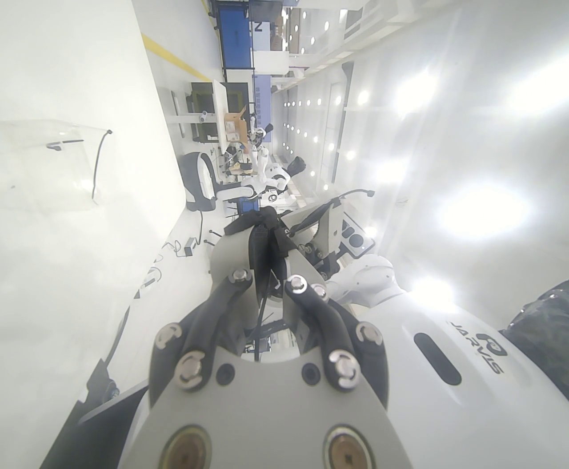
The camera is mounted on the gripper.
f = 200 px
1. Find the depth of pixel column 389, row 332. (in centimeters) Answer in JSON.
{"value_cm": 33.4}
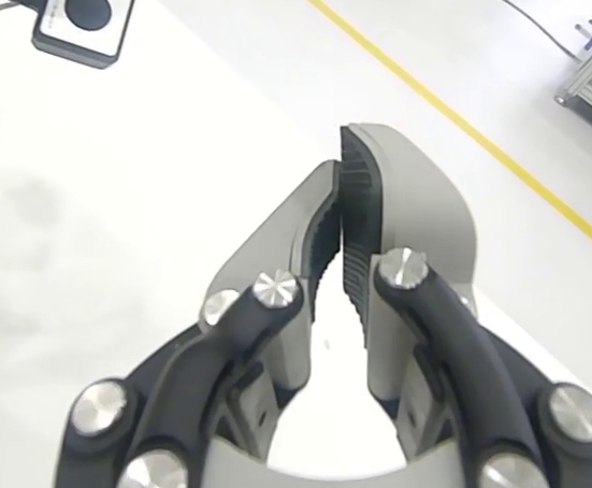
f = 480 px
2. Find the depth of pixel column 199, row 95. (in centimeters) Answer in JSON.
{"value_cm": 52.1}
